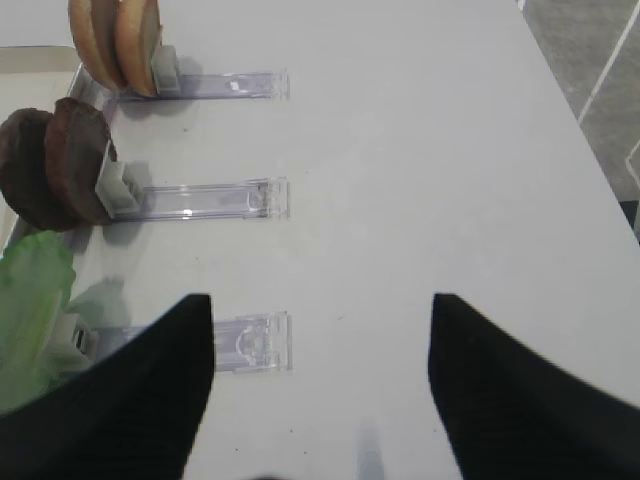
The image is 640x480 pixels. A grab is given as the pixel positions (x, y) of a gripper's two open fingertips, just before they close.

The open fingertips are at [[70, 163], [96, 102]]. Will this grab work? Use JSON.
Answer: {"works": false, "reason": "finger_hits_object"}

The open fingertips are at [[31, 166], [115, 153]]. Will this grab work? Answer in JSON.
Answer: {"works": true}

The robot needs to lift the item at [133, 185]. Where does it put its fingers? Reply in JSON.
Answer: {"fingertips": [[38, 147], [120, 142]]}

